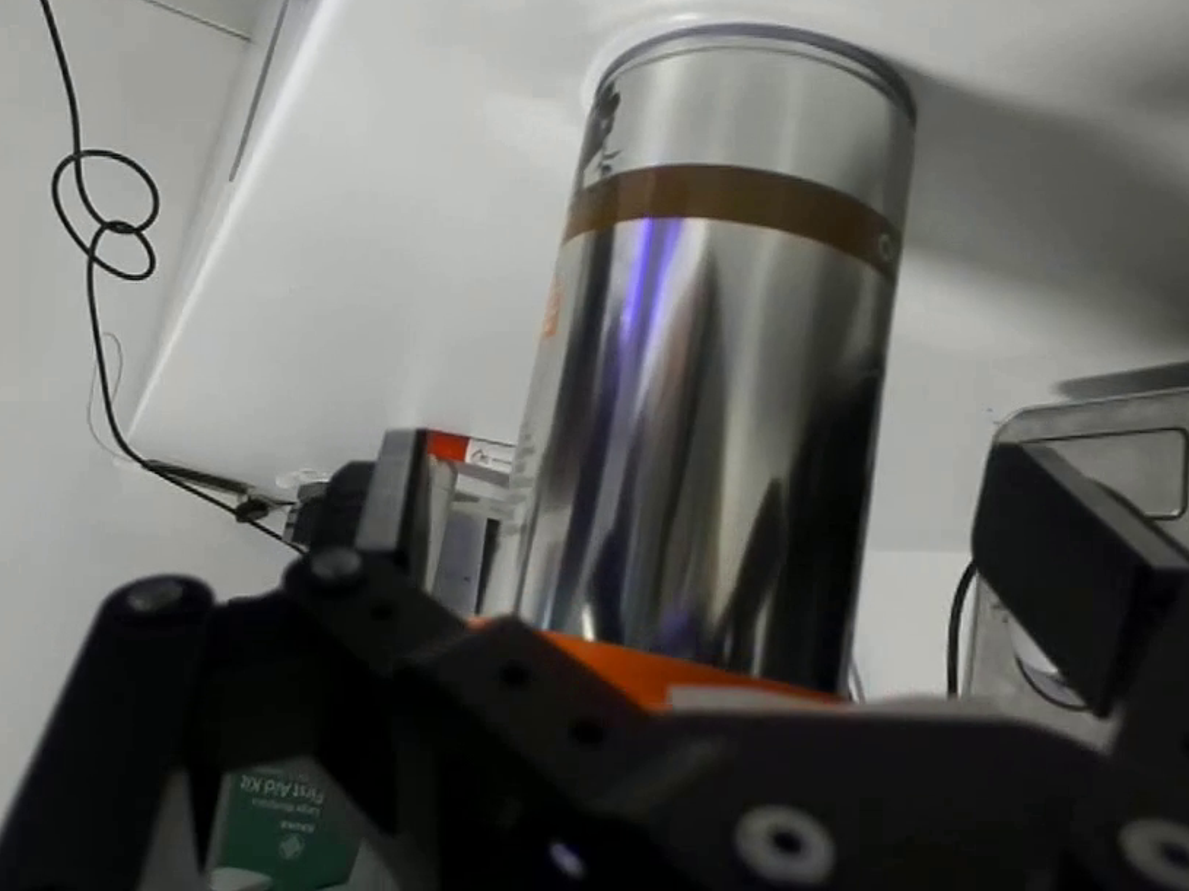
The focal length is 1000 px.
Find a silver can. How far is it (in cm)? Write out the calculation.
Pixel: (719, 395)
Opposite edges: (662, 653), (785, 33)
Apparent span = sqrt((785 - 662)^2 + (653 - 33)^2) = 632 px
Real span: about 12.5 cm
Distance from the camera = focal length * real span / apparent span = 1000 * 12.5 / 632 = 19.8 cm
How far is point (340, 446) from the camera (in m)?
0.936
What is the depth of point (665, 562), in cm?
17.7
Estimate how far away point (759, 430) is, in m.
0.182
